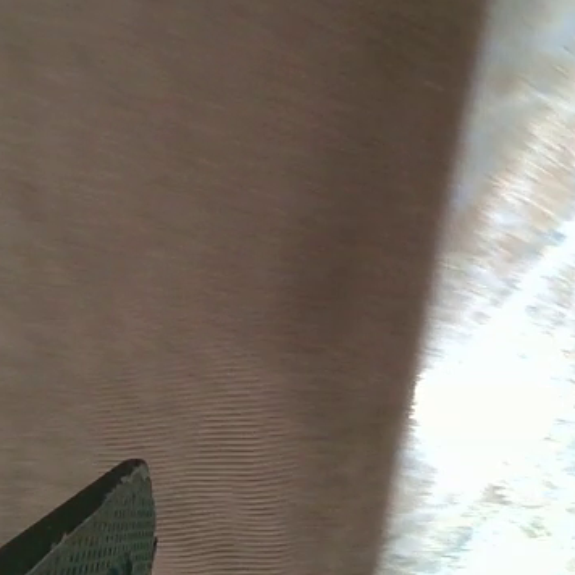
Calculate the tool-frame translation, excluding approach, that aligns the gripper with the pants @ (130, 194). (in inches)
2.2 in left / 0.9 in up
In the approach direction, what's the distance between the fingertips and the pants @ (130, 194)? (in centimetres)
7.0 cm
